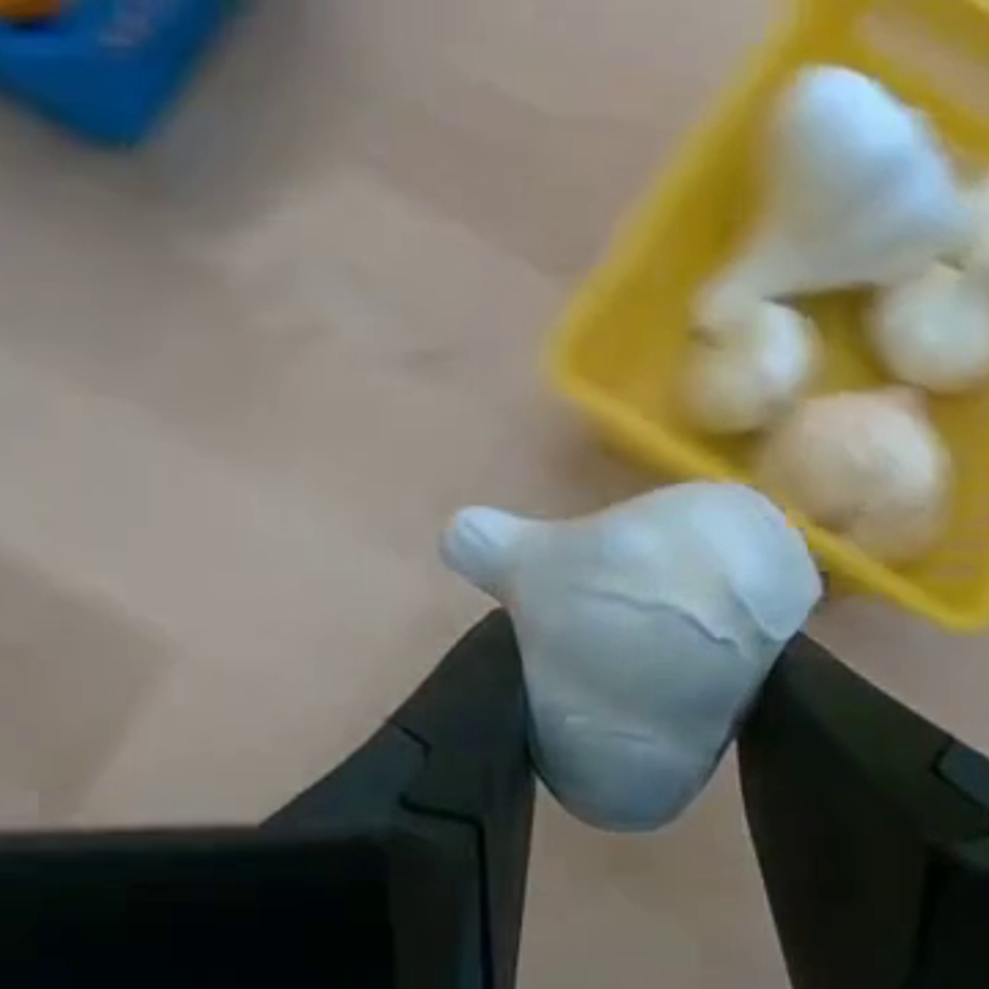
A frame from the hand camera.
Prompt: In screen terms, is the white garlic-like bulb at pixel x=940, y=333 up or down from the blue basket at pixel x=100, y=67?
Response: down

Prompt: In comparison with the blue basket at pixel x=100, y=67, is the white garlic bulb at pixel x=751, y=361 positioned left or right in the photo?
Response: right

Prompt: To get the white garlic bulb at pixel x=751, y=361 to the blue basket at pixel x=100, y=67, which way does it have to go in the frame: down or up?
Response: up

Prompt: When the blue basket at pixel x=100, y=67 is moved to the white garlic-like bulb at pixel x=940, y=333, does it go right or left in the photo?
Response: right

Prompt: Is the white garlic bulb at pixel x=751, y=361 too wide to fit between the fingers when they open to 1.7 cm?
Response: Yes.

